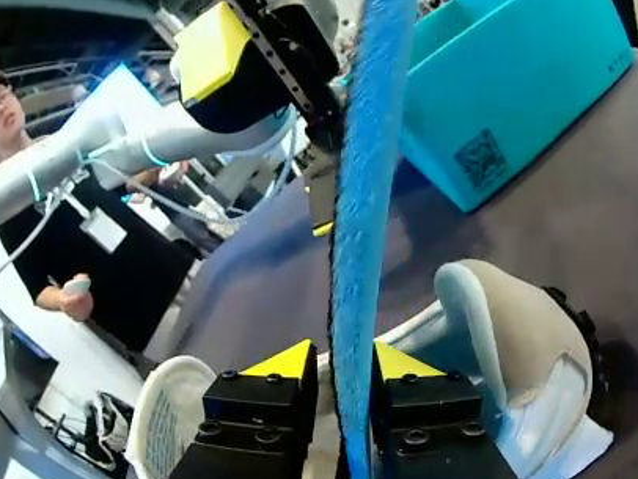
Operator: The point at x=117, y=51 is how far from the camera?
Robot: approx. 497.9 cm
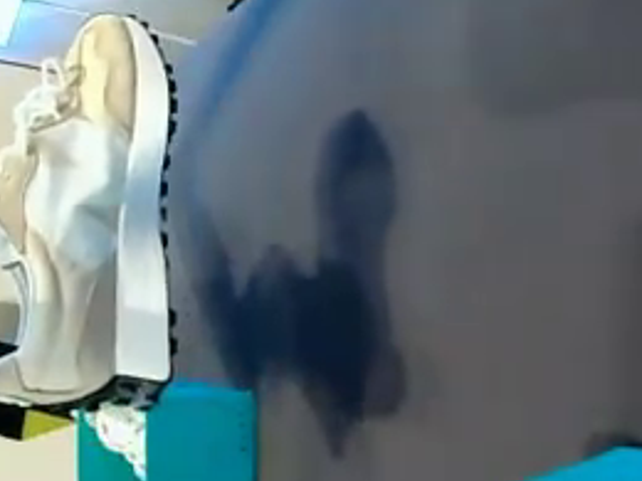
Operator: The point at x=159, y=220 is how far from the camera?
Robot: approx. 30.7 cm
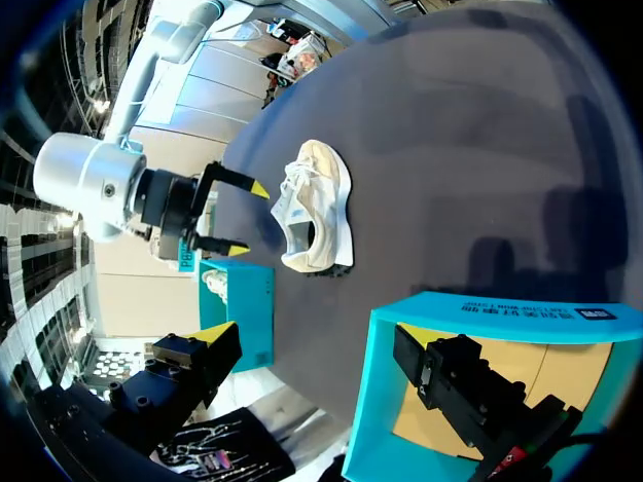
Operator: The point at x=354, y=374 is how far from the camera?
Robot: approx. 36.8 cm
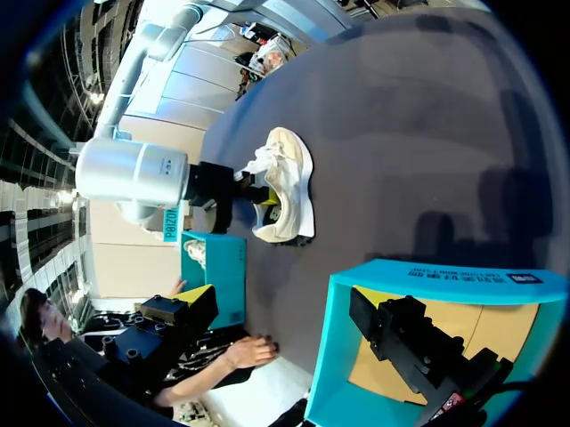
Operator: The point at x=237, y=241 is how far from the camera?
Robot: approx. 57.6 cm
